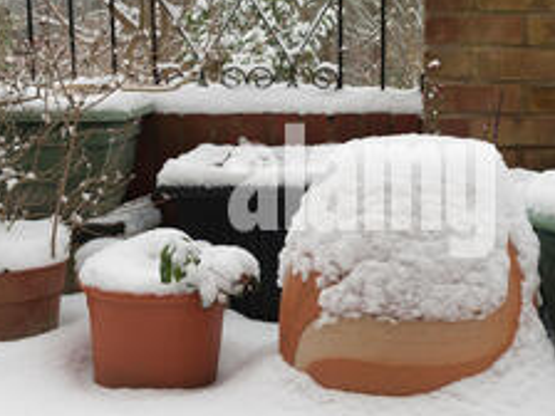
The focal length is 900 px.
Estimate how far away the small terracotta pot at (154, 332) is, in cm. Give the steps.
Endpoints: (89, 334), (222, 334)
True size ≈ 37.7 cm
Size in pixels = 222 - 89 = 133 px
Depth = focal length × true size / size in pixels = 900 × 37.7 / 133 = 255.1 cm
